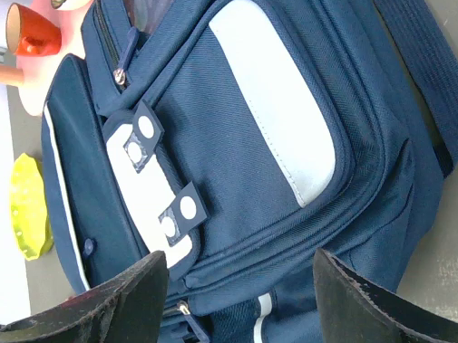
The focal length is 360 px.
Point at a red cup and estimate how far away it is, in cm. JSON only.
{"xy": [31, 35], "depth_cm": 46.3}
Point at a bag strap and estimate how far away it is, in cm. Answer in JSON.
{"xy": [433, 64], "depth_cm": 21.5}
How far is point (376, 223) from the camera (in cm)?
16.9
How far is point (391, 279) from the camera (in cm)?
18.0
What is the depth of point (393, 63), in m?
0.18
